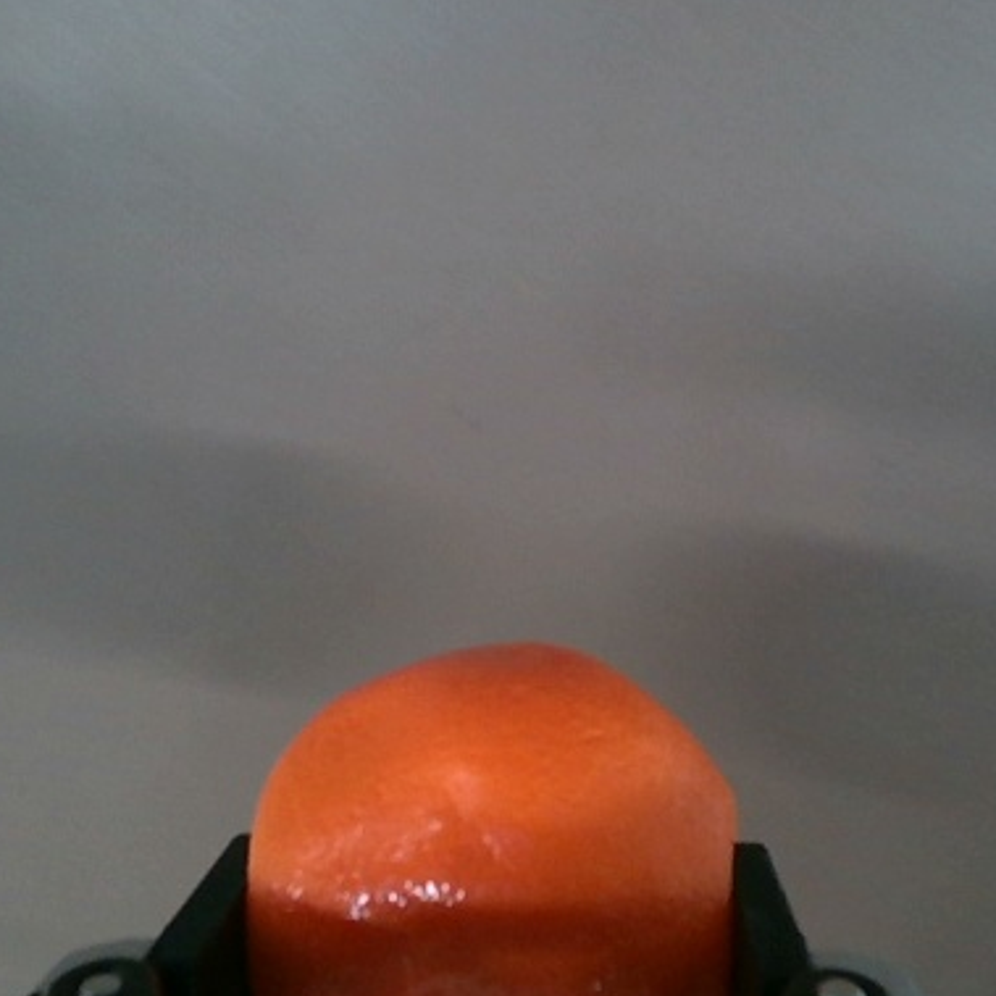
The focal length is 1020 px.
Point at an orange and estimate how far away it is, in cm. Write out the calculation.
Position in the image: (487, 928)
Edge pixels: (248, 898), (729, 898)
Size in pixels = 729 - 248 = 481 px
Actual size ~ 6.4 cm
Distance = focal length * actual size / size in pixels = 1020 * 6.4 / 481 = 13.6 cm
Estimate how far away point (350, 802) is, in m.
0.131
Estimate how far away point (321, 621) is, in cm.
30.6
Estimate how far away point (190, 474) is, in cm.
29.2
